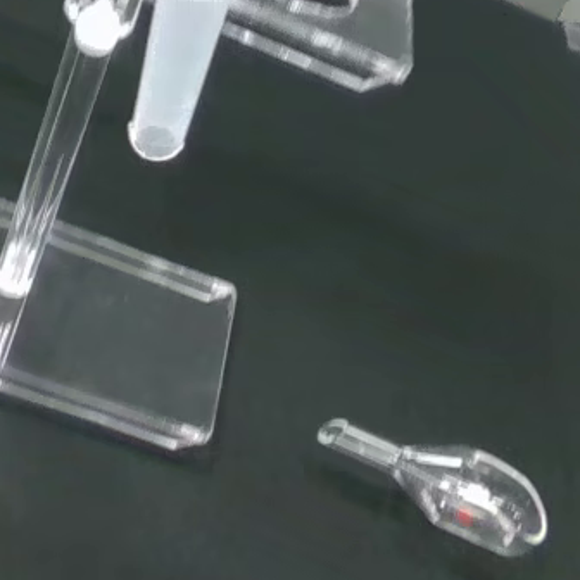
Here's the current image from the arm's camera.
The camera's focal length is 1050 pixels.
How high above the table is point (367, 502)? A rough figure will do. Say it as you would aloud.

Zero centimetres

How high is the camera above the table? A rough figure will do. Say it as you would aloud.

Thirty-three centimetres

